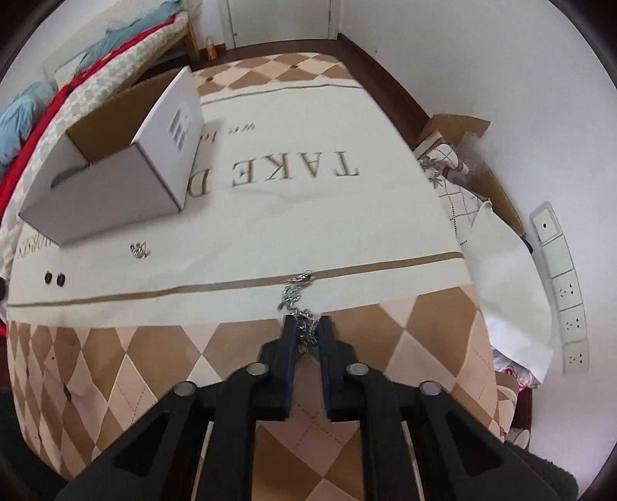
### What's the z-distance of the spot at pixel (133, 345) from the camera in centimeters?
12.1 centimeters.

### How far into the scene is the spot at pixel (306, 246), counting from the camera in centimeters?
14.8 centimeters.

### the camera and the spot at pixel (261, 199) more than 10 centimeters apart? (yes/no)
Yes.

### If I'm looking through this camera, how far away is the spot at pixel (112, 334) in centimeters?
12.3 centimeters.

### Distance between the spot at pixel (479, 257) and the spot at pixel (261, 199) please
Answer in centimeters.
46.7 centimeters.

### From this vantage point, how far off is the spot at pixel (191, 182) in centimeters?
16.8 centimeters.

### How distant is the spot at pixel (133, 345) from the spot at pixel (191, 182) in centimeters?
13.1 centimeters.

